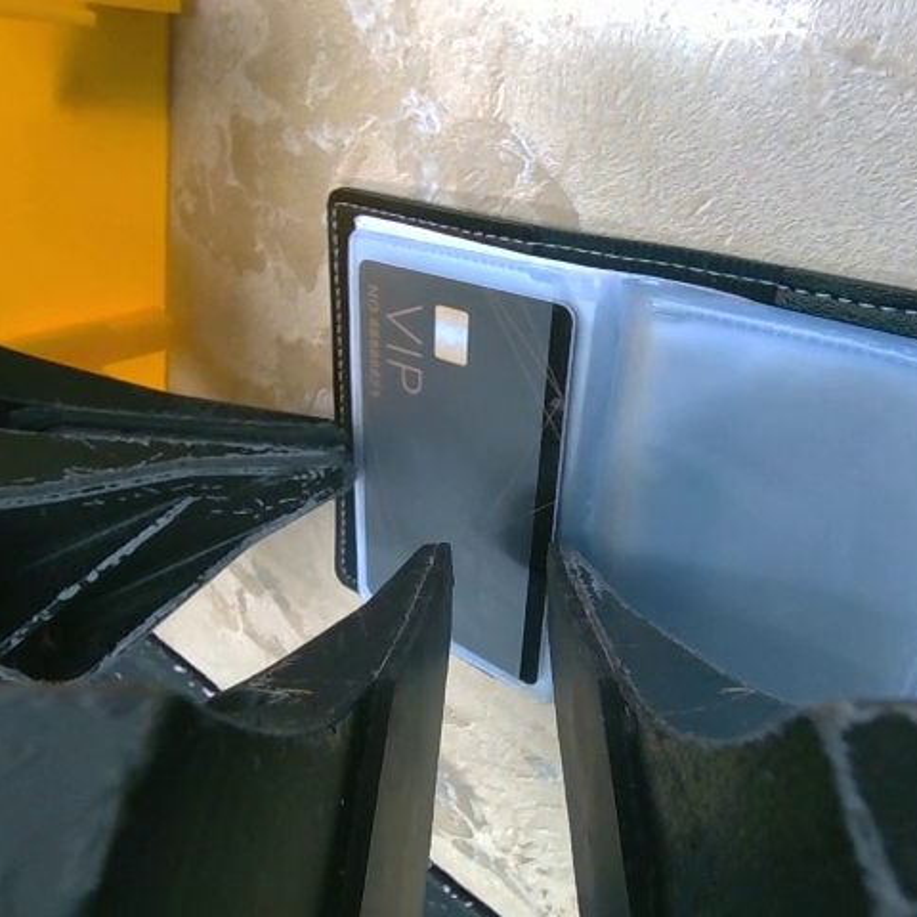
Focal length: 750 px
Q: If the thin credit card @ (459, 373) is going to bump into the wallet by moving sideways, it has to move which way in the picture, left or right?
A: Right.
Q: If the image were mirrored left-to-right, which side would the wallet be on relative to the thin credit card @ (459, 373), right or left?
A: Left.
